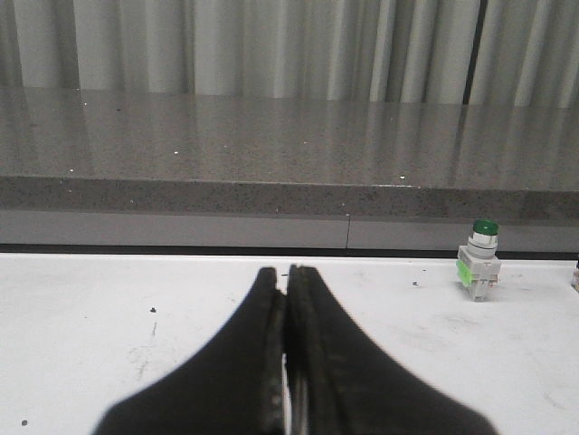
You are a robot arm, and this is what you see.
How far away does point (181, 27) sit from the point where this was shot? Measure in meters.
It's about 1.059 m away.
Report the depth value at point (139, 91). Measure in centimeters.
110.0 cm, roughly.
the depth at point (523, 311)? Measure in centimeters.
Somewhere near 45.6 cm.
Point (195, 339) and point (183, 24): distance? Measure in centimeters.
Around 86.9 cm, point to point.
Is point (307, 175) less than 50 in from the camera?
Yes
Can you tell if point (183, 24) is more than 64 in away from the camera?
No
